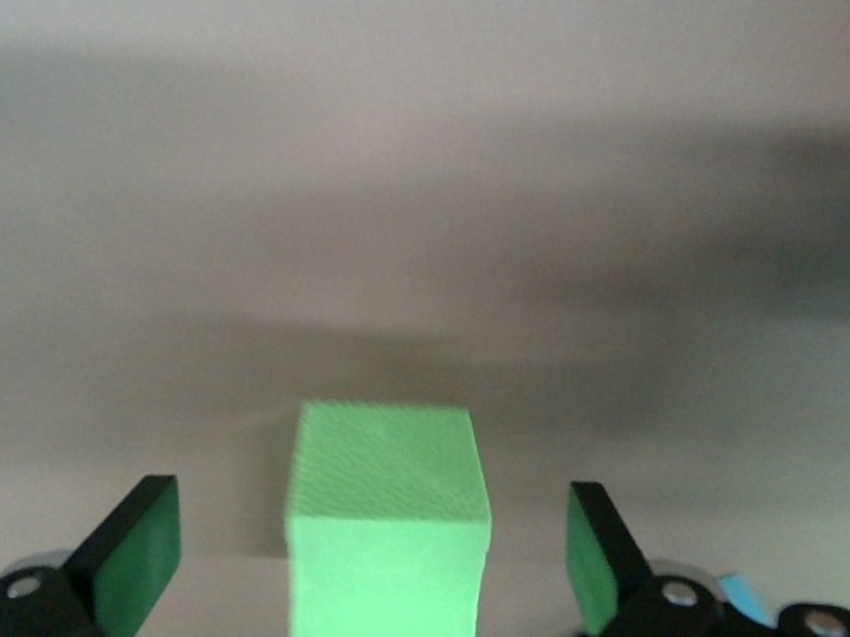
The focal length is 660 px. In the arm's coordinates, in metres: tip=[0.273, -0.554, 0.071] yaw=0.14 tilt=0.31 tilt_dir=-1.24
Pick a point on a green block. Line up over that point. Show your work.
Green block: at (387, 550)
Spot straight below the gripper: (374, 483)
Offset right in the image ≈ 0.002 m
Offset up in the image ≈ -0.014 m
Image right, in the arm's axes = (cos(yaw), sin(yaw)) = (cos(0.14), sin(0.14)) = (0.990, 0.140)
Image up, in the arm's axes = (-sin(yaw), cos(yaw)) = (-0.140, 0.990)
Move = offset right × image right + offset up × image up = 0.002 × (0.990, 0.140) + (-0.014) × (-0.140, 0.990) = (0.004, -0.014) m
Target = tip + move = (0.273, -0.554) + (0.004, -0.014) = (0.277, -0.568) m
Distance to move = √(0.004² + (-0.014)²) = 0.015 m
Lined up to begin with (within 0.02 m)? 0.015 < 0.02, so yes
